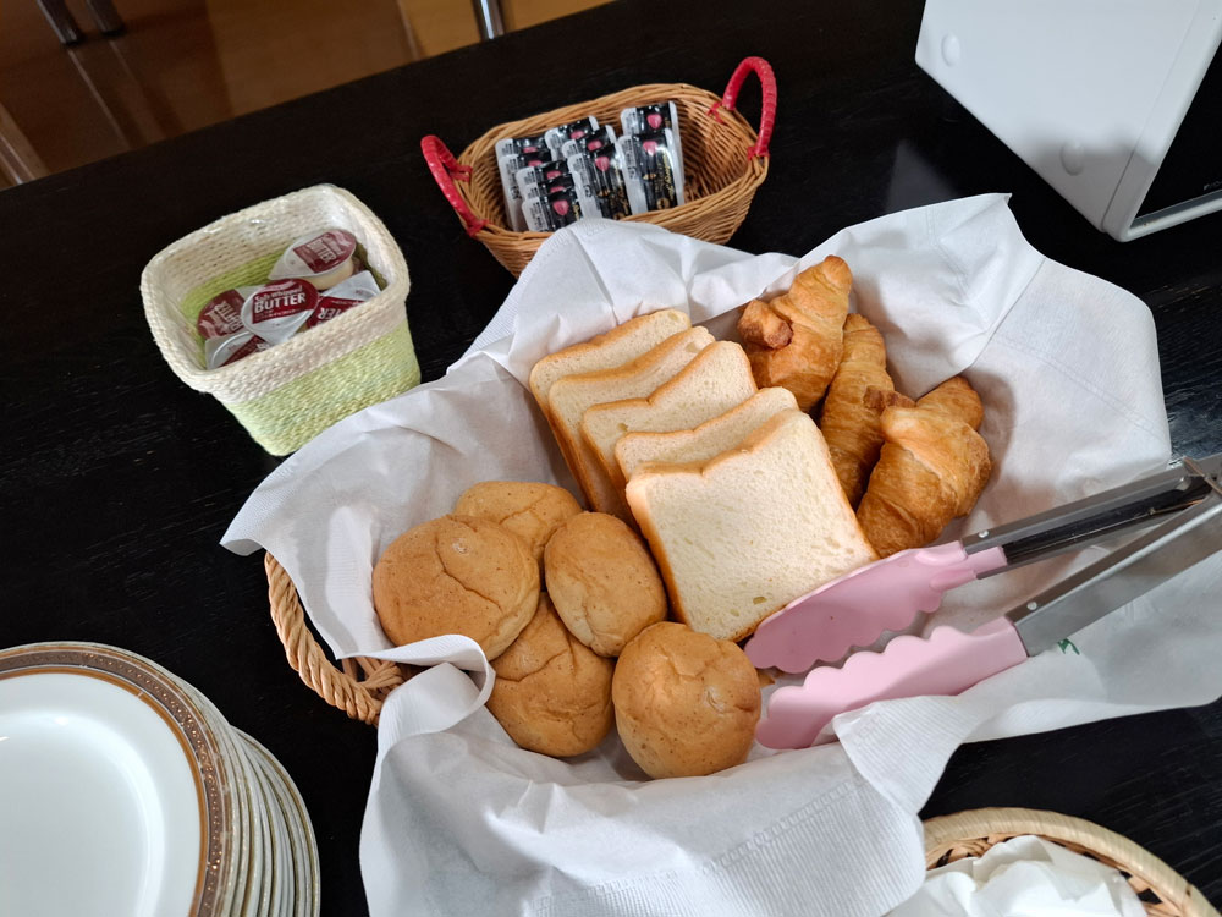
(1) What's the biggest dimension of the wicker basket with red handles near (x=704, y=163)?
Solution: Probably 23.6 centimetres.
(2) how long is the round bread roll near (x=457, y=583) actually, not in the image
Solution: I make the round bread roll near (x=457, y=583) about 8.7 centimetres.
(3) Quick one: the sliced white bread near (x=749, y=527) or the wicker basket with red handles near (x=704, y=163), which is farther out from the camera?
Solution: I think the wicker basket with red handles.
(4) Is the packet of jam near (x=656, y=124) farther from the camera than the croissant near (x=853, y=407), or is it the other way around?
Solution: It's the packet of jam.
(5) Please give distance of the croissant near (x=853, y=407) from the packet of jam near (x=656, y=124).
Solution: 26.7 centimetres
